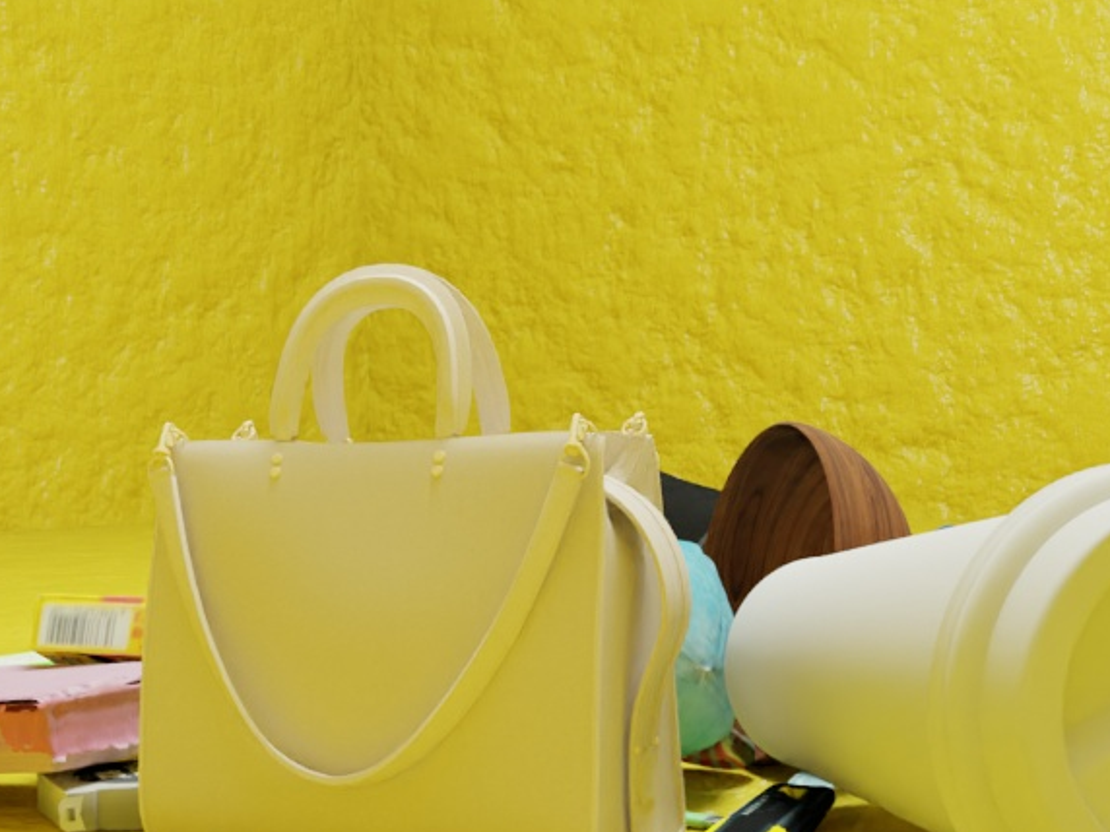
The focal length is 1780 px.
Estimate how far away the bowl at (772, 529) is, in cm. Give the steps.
Opposite edges: (882, 476), (704, 763)
Actual size ~ 14.6 cm
Size in the image = sqrt((882 - 704)**2 + (763 - 476)**2) = 338 px
Distance = focal length * actual size / size in the image = 1780 * 14.6 / 338 = 76.9 cm
